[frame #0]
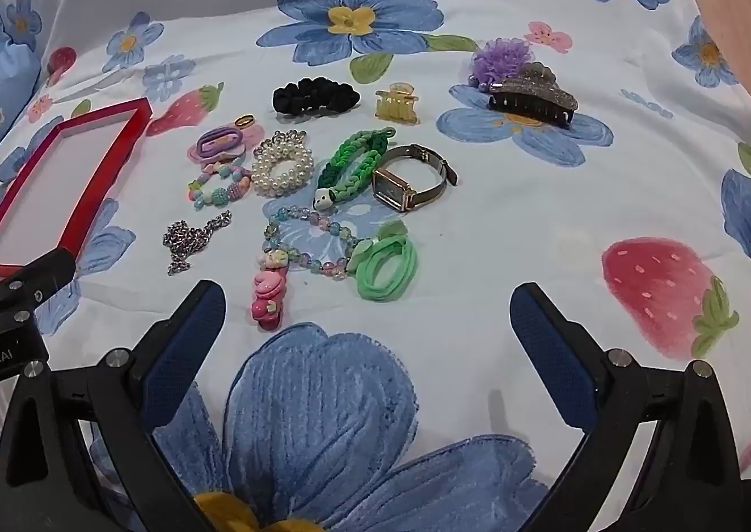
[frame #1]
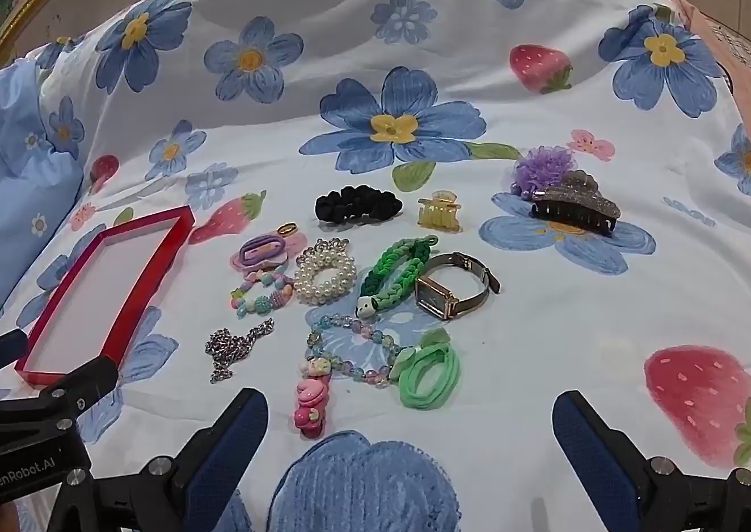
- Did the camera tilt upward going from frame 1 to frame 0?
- no
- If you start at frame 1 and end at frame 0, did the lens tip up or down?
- down
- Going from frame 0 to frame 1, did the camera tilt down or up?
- up
